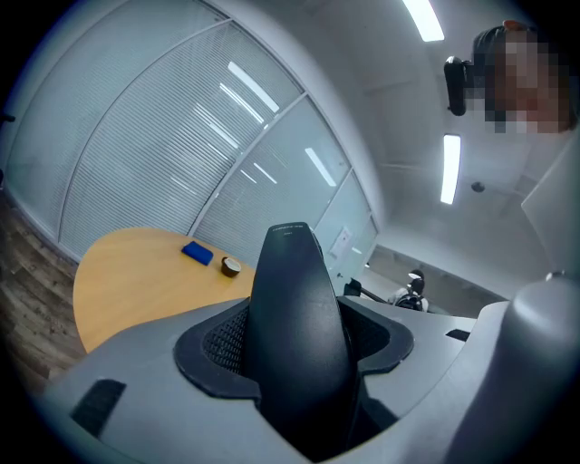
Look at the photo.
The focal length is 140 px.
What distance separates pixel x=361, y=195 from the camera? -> 199.4 cm
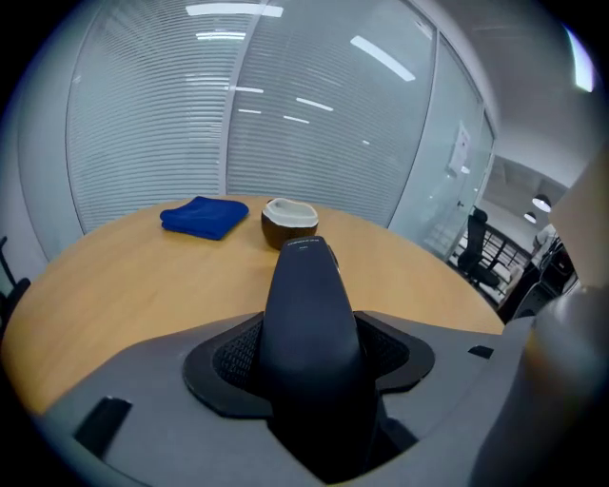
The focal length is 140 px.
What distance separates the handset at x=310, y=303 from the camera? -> 9.3 cm
